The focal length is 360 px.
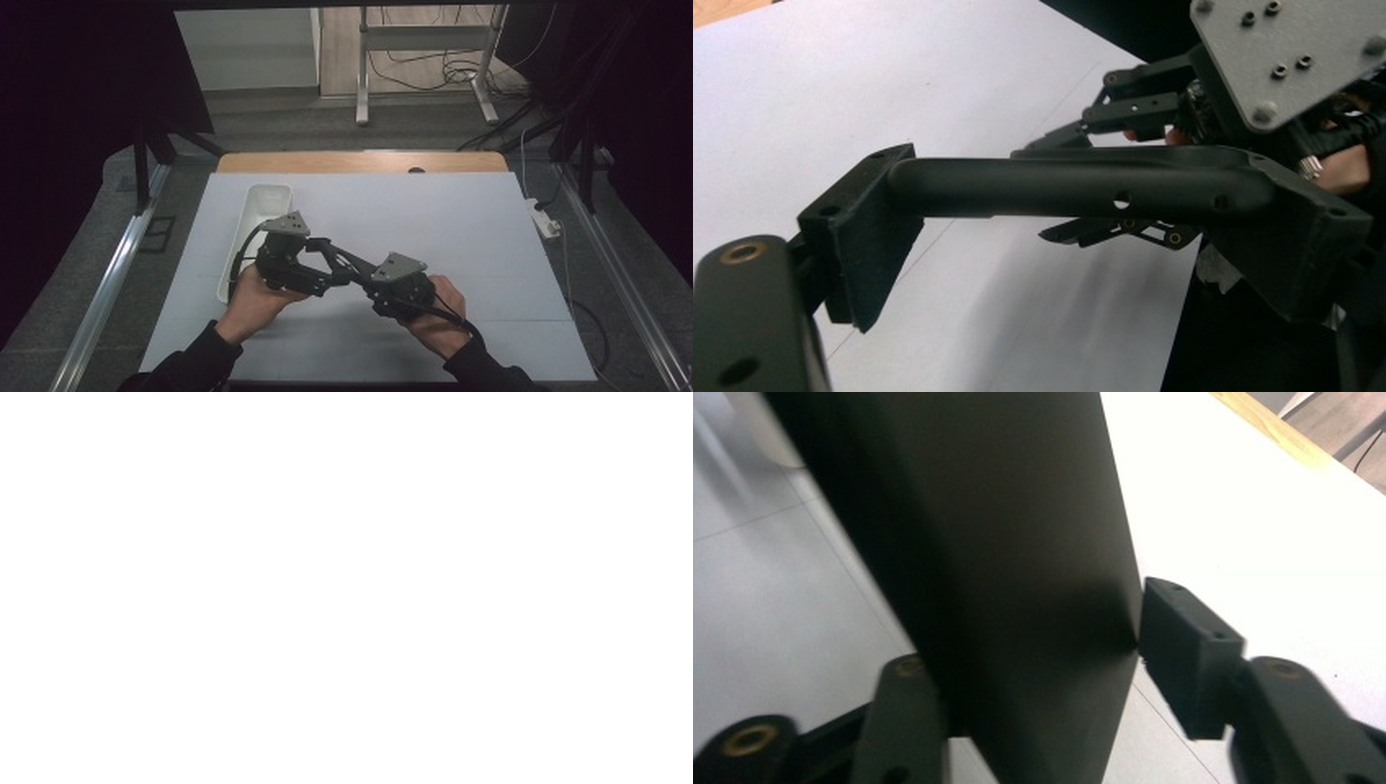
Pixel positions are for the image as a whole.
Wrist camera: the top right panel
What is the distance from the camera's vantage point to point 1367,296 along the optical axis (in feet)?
0.220

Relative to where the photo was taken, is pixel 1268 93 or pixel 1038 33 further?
pixel 1038 33

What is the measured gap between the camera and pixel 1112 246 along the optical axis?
1.051 ft

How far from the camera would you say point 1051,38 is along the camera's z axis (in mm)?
479

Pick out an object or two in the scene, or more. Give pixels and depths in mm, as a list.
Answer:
- black bracket (1078, 184): 78 mm

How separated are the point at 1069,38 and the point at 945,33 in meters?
0.171

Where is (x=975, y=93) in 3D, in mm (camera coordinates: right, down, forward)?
(-69, -109, 378)

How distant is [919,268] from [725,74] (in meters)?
0.248

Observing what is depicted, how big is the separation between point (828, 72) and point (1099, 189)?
0.359 m

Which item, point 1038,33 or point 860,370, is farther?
point 1038,33

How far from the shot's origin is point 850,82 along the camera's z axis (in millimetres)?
340

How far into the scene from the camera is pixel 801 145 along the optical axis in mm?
288

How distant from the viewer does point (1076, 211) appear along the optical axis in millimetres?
80

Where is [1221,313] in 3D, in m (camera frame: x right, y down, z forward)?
(0.160, 0.102, 0.309)

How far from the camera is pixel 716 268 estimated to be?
6.2 centimetres

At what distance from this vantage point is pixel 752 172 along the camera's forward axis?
0.869 ft

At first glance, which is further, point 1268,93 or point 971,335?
point 971,335

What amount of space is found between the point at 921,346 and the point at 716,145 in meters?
0.220
